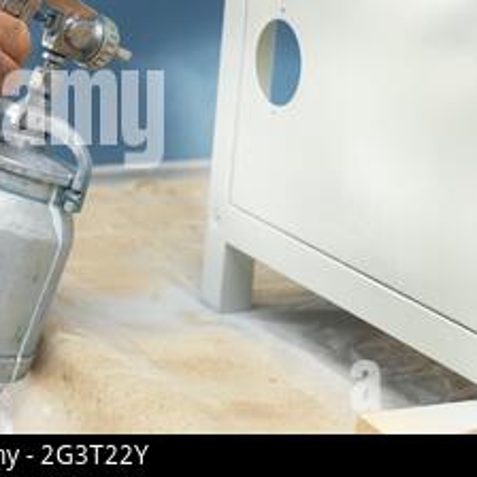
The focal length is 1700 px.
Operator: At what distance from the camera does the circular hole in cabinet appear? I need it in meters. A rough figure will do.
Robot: Roughly 1.3 metres.
